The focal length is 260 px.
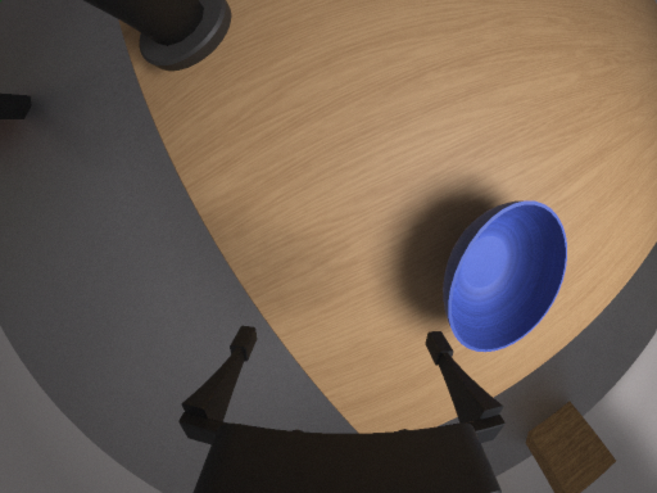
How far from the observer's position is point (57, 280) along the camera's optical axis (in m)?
1.02

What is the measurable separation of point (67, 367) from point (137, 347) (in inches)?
51.94

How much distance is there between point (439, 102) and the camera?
18.5 centimetres

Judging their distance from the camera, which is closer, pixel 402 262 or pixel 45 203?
pixel 402 262

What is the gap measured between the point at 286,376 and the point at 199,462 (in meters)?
1.72

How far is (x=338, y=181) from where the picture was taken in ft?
0.67

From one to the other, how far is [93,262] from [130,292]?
30.2 centimetres

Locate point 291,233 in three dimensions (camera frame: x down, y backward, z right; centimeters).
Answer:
(-1.1, -21.7, -3.1)

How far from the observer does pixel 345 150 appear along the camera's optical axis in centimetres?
19.8

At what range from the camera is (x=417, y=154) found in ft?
0.65

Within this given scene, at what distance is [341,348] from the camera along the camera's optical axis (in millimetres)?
255

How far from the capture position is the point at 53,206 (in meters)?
0.88

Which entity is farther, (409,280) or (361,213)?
(409,280)

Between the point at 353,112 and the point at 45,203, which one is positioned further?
the point at 45,203

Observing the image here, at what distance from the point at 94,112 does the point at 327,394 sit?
149.5 centimetres

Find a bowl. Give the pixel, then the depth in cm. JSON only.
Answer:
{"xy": [504, 275], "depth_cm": 23.1}

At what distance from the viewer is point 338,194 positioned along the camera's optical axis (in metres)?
0.21

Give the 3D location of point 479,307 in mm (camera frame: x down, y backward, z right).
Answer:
(63, -233, 157)
